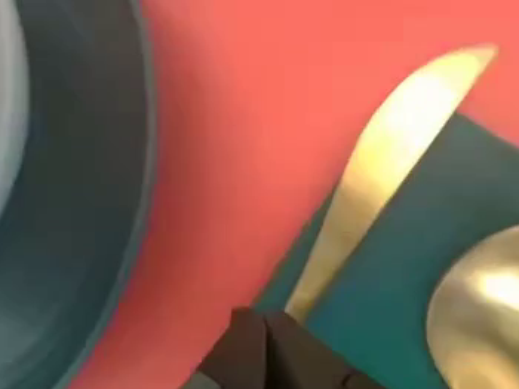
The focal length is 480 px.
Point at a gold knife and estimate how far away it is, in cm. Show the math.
Position in the image: (390, 143)
Edges: (352, 151), (399, 185)
Size in the image = sqrt((399 - 352)**2 + (185 - 151)**2) = 58 px
True size ~ 1.5 cm
Depth = focal length * true size / size in the image = 480 * 1.5 / 58 = 12.4 cm
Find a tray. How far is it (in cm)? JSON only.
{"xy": [257, 115], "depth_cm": 14.1}
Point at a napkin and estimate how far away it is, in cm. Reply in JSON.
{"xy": [390, 343], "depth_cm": 12.7}
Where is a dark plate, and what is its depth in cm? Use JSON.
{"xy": [83, 217], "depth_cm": 15.0}
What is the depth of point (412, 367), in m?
0.126
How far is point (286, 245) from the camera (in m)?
0.139
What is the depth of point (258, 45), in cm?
14.0
